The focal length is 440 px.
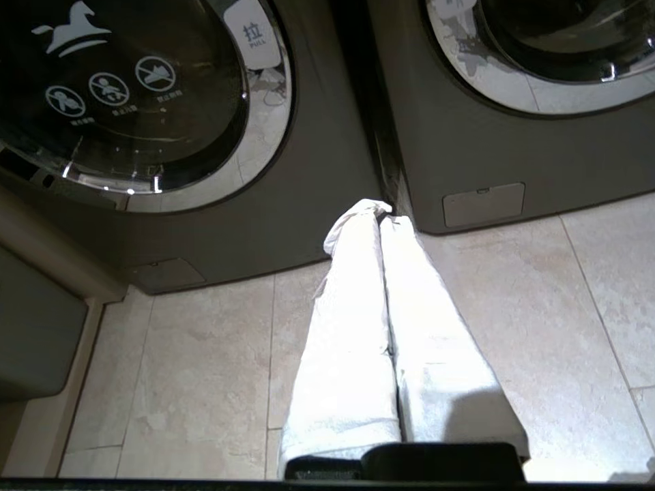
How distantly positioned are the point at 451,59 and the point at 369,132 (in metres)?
0.219

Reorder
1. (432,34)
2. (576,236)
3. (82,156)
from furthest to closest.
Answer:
(576,236)
(82,156)
(432,34)

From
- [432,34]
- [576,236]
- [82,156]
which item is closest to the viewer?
[432,34]

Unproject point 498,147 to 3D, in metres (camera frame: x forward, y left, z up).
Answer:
(0.801, -0.312, 0.179)

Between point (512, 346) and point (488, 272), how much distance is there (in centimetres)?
17.3

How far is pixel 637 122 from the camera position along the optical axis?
0.767 m

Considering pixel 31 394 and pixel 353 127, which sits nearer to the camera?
pixel 353 127

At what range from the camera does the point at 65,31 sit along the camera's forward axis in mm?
588

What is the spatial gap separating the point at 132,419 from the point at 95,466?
0.118m

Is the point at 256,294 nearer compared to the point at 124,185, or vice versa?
the point at 124,185

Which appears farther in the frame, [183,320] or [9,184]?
[183,320]

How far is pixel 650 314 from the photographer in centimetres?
81.3

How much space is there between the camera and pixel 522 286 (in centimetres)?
91.8

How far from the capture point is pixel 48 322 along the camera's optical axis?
1.045 meters

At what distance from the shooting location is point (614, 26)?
62.9 centimetres

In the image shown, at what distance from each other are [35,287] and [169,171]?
0.503 meters

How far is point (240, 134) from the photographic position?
2.403 feet

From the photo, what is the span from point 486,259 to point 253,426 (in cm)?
62.1

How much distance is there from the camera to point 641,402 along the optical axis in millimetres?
742

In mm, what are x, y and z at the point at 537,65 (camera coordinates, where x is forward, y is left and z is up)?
(666, -319, 274)

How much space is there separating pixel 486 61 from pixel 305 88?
0.275 meters

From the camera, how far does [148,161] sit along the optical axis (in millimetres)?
779

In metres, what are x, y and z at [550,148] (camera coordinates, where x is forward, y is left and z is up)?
(0.804, -0.411, 0.179)
